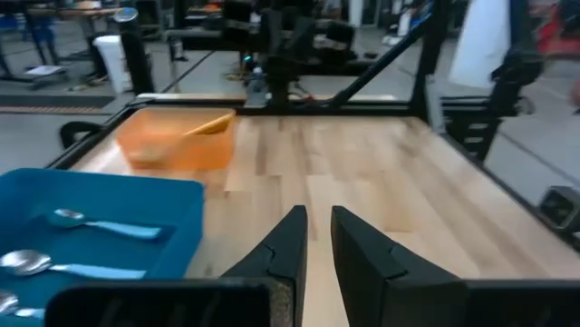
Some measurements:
**how far is the silver-bowled spoon seen at (23, 312) away from the gripper tips
Use m.**
0.323

